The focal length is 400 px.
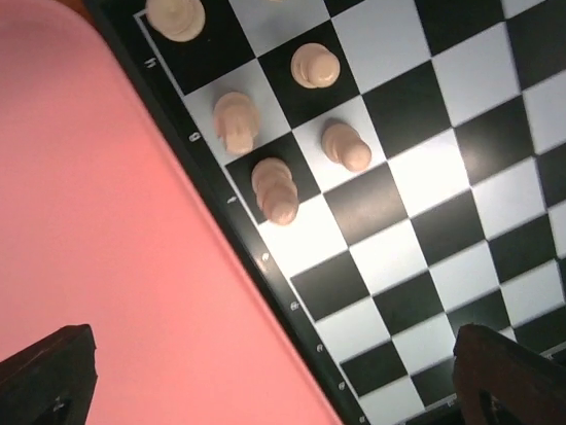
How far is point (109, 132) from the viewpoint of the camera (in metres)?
0.17

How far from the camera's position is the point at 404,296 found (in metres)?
0.21

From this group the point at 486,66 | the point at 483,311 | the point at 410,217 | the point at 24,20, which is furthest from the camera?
the point at 483,311

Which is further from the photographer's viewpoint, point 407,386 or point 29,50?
point 407,386

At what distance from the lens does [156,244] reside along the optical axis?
19.1cm

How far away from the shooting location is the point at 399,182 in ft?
0.60

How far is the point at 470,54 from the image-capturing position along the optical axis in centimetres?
16.4

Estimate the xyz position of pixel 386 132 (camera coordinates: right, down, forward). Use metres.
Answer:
(0.044, -0.034, 0.172)

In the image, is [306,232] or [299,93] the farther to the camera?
[306,232]

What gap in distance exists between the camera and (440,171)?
183mm

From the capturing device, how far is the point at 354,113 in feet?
0.55

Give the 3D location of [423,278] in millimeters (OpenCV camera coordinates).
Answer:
(71, 33, 205)

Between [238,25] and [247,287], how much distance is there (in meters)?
0.12

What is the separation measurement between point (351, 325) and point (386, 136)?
0.327ft

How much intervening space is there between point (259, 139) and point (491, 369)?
0.12 meters

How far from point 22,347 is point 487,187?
24.4 centimetres

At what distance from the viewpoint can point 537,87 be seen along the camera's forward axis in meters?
0.17

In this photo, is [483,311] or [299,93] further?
[483,311]

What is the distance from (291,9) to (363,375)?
18.8 centimetres

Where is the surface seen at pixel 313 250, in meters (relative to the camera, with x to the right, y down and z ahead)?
(0.014, 0.018, 0.190)

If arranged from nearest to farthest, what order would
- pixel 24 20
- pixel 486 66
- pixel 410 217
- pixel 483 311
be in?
1. pixel 24 20
2. pixel 486 66
3. pixel 410 217
4. pixel 483 311

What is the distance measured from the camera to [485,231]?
0.653 ft

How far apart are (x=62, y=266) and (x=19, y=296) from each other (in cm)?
2.8
